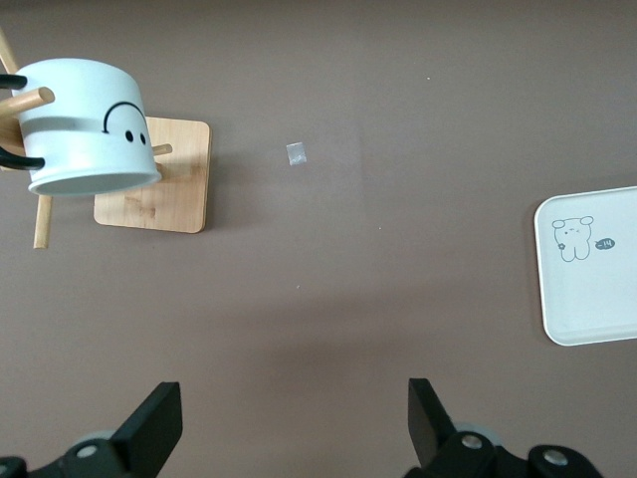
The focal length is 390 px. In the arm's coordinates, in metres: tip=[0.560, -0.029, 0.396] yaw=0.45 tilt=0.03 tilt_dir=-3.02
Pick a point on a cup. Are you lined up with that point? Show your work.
Cup: pixel (87, 139)
Going straight down, the gripper lands at: (323, 264)
Gap right in the picture ≈ -0.163 m
Gap up in the picture ≈ 0.131 m
Picture right, in the arm's axes = (cos(yaw), sin(yaw)) = (cos(0.45), sin(0.45)) = (0.900, 0.435)
Picture up, in the arm's axes = (-sin(yaw), cos(yaw)) = (-0.435, 0.900)
Move = gap right * picture right + gap up * picture up = -0.163 * (0.900, 0.435) + 0.131 * (-0.435, 0.900) = (-0.204, 0.047) m
Target = tip + move = (0.560, -0.029) + (-0.204, 0.047) = (0.356, 0.018) m
Length of the move = sqrt((-0.204)^2 + 0.047^2) = 0.209 m
Lined up (within 0.02 m)? 0.209 >= 0.02, so no
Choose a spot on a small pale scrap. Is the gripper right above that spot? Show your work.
Small pale scrap: pixel (295, 149)
Going straight down, the gripper lands at: (323, 264)
Gap right in the picture ≈ -0.038 m
Gap up in the picture ≈ 0.166 m
Picture right, in the arm's axes = (cos(yaw), sin(yaw)) = (cos(0.45), sin(0.45)) = (0.900, 0.435)
Picture up, in the arm's axes = (-sin(yaw), cos(yaw)) = (-0.435, 0.900)
Move = gap right * picture right + gap up * picture up = -0.038 * (0.900, 0.435) + 0.166 * (-0.435, 0.900) = (-0.106, 0.133) m
Target = tip + move = (0.560, -0.029) + (-0.106, 0.133) = (0.454, 0.104) m
Length of the move = sqrt((-0.106)^2 + 0.133^2) = 0.170 m
Lined up (within 0.02 m)? 0.170 >= 0.02, so no
